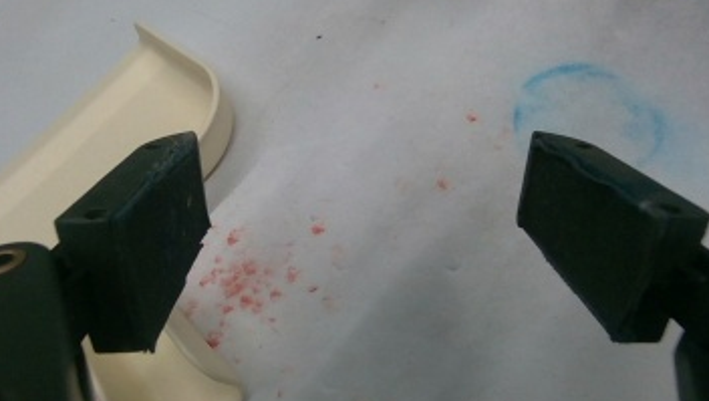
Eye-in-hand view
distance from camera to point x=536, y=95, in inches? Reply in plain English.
The distance from the camera to point x=536, y=95 is 6.2 in.

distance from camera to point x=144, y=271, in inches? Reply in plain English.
The distance from the camera to point x=144, y=271 is 3.0 in.

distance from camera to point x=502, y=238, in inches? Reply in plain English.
The distance from the camera to point x=502, y=238 is 5.4 in.

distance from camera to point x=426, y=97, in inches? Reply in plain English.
The distance from the camera to point x=426, y=97 is 6.7 in.

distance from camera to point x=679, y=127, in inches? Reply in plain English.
The distance from the camera to point x=679, y=127 is 5.6 in.

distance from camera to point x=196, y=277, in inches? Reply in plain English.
The distance from the camera to point x=196, y=277 is 6.1 in.

